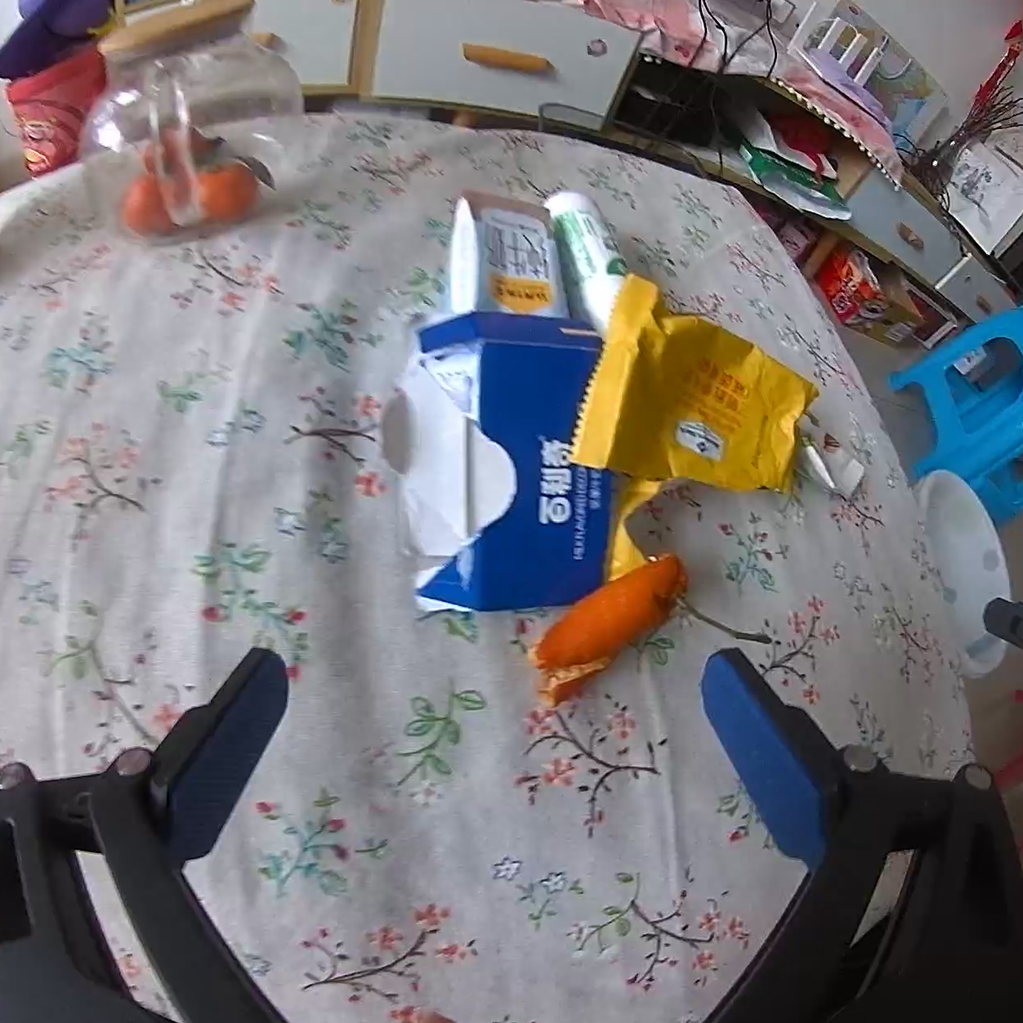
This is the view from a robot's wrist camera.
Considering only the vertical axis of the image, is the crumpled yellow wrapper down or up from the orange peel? up
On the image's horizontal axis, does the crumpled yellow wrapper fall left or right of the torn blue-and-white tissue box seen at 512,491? right
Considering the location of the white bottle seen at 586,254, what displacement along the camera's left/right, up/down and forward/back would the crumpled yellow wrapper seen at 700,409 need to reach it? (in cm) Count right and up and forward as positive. (-3.8, +8.4, +3.1)
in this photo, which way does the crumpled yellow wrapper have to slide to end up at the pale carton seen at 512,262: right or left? left
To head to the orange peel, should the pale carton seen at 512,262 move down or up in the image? down
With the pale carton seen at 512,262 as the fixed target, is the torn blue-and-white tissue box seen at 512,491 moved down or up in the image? up
